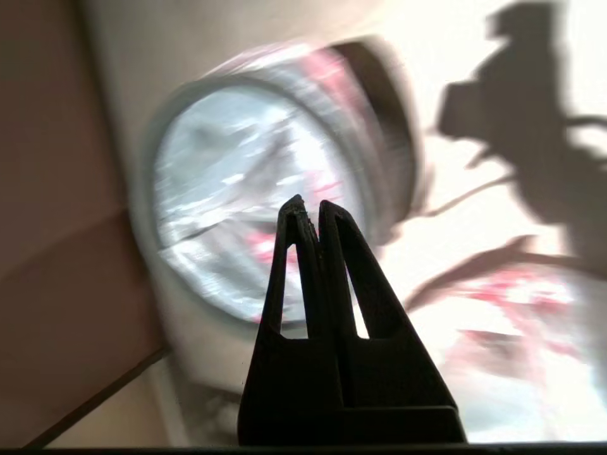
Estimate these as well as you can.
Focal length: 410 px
### Can you tell me which is farther away, the surface at x=232, y=230 or the surface at x=439, y=196?
(A) the surface at x=232, y=230
(B) the surface at x=439, y=196
(B) the surface at x=439, y=196

### How far off is the lined bin at x=156, y=146 from whoever took this picture?
(A) 28 centimetres
(B) 42 centimetres
(B) 42 centimetres

### In this picture, how far from the camera is the surface at x=561, y=239?
(A) 29 centimetres
(B) 16 centimetres
(C) 52 centimetres
(C) 52 centimetres

